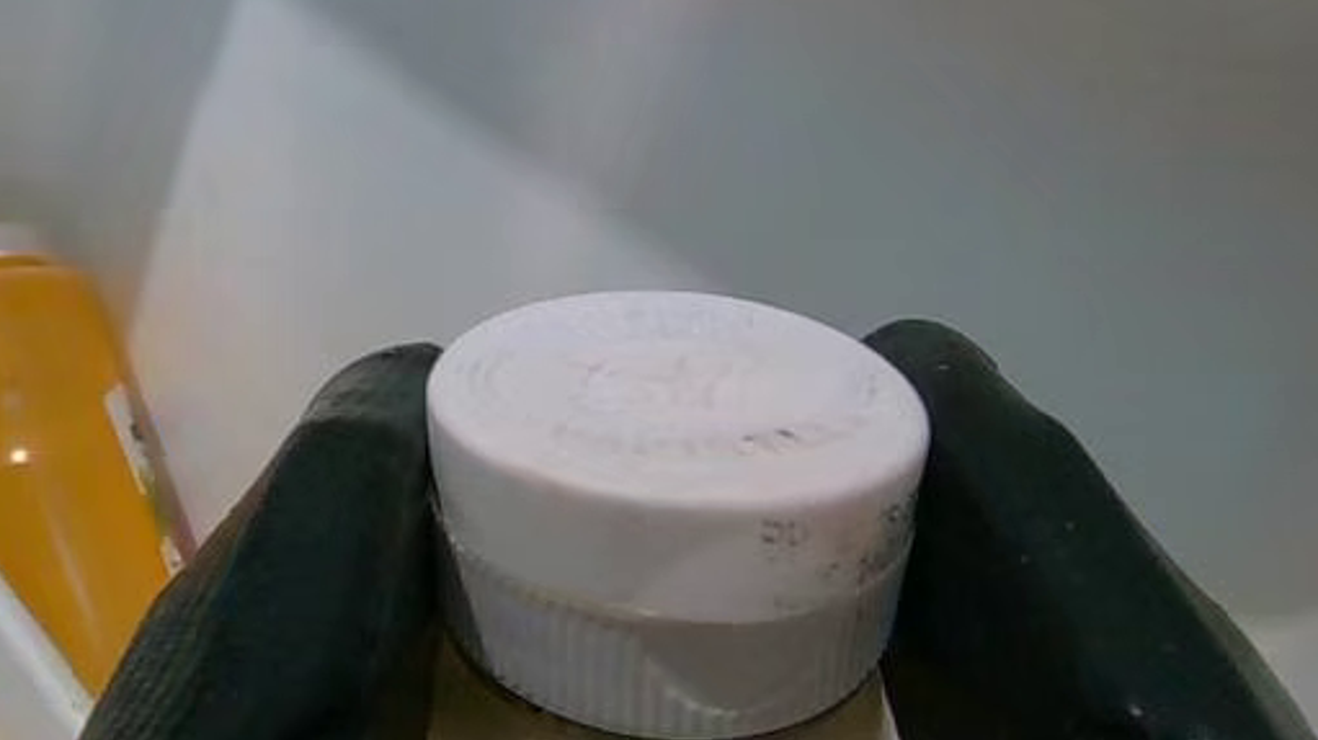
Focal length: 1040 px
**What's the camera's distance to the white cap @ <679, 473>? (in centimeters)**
6.6 centimeters

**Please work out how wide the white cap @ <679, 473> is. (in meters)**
0.032 meters

